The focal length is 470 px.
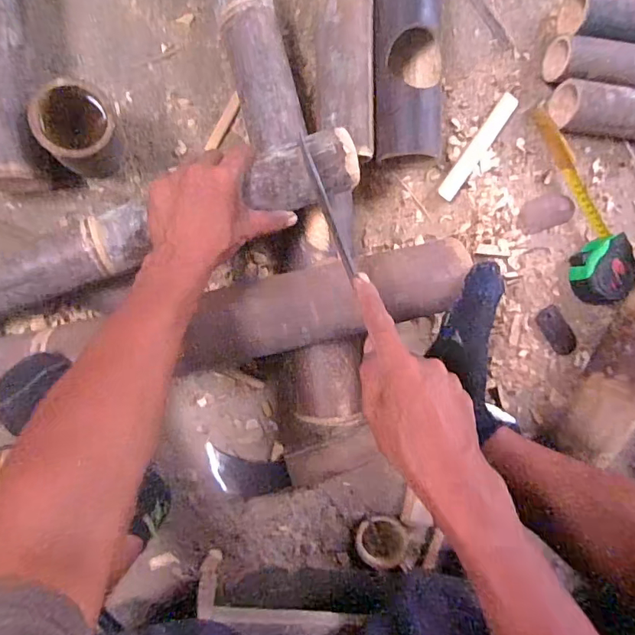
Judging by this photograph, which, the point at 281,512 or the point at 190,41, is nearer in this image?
the point at 190,41

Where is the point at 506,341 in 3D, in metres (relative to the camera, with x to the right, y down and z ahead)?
(0.245, 0.029, 0.645)

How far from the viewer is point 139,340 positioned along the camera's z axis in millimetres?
353

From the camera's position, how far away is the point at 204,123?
0.54 metres

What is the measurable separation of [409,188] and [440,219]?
5.6 cm

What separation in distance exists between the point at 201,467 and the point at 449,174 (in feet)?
1.56

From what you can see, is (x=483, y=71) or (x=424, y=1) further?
(x=483, y=71)

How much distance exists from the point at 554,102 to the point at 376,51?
0.841 ft

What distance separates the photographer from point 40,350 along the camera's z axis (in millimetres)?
445

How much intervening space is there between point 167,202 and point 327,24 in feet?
0.91

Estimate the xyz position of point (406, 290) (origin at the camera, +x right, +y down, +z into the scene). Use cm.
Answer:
(9.1, -2.9, 50.0)

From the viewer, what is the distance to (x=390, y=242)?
0.61 m

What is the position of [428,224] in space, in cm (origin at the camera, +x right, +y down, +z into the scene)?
(14.1, -12.1, 61.2)

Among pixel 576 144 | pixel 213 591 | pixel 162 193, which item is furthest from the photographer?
pixel 576 144

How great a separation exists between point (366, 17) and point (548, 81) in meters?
0.27

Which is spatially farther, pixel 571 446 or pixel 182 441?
pixel 571 446

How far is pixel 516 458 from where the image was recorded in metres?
0.51

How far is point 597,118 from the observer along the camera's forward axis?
590 millimetres

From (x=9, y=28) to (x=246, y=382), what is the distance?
0.45 meters

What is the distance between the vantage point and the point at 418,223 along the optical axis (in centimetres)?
61.0

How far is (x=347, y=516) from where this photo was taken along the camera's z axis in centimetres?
61.5

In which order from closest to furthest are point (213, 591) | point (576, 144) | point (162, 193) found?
point (162, 193) < point (213, 591) < point (576, 144)

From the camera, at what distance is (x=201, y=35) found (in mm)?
530
